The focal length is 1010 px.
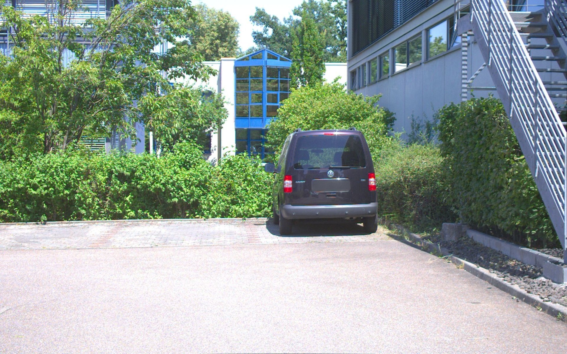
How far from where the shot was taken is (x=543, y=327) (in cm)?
901

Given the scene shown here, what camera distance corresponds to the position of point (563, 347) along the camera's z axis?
26.7 feet

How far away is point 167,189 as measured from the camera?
2130 cm

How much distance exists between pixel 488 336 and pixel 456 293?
2479mm

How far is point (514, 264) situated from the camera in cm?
1223

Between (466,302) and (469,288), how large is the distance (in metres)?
0.97

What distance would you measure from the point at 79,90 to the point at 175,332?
53.3 feet

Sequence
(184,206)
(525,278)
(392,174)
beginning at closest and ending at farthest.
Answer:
(525,278) → (392,174) → (184,206)

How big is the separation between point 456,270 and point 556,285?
255 centimetres

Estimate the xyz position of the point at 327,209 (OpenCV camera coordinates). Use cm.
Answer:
(78, 61, 1719)

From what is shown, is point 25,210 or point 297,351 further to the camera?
point 25,210

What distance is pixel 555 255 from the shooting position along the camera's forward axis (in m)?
11.6

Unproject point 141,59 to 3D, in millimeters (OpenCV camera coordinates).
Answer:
(-3387, -2745, 24519)

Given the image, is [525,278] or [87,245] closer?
[525,278]

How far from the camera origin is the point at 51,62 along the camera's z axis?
21344 millimetres

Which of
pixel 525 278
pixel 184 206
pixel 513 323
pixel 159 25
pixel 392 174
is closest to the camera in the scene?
pixel 513 323

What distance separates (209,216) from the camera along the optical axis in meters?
21.6

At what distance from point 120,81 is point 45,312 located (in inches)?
554

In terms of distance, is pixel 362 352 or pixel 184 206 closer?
pixel 362 352

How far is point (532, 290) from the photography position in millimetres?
10560

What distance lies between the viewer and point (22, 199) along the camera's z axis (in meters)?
21.4

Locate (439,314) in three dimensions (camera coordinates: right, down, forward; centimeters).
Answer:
(153, 135, 977)

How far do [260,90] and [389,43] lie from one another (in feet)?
106
